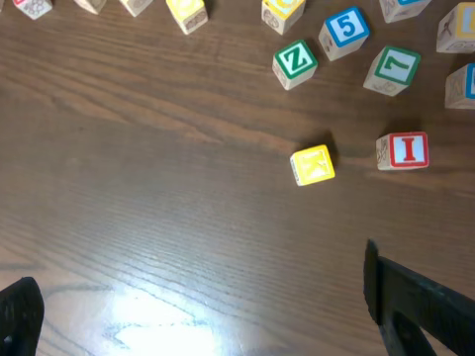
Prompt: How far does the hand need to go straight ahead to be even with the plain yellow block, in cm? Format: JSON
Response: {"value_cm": 19.4}

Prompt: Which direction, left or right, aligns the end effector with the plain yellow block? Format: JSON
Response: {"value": "right"}

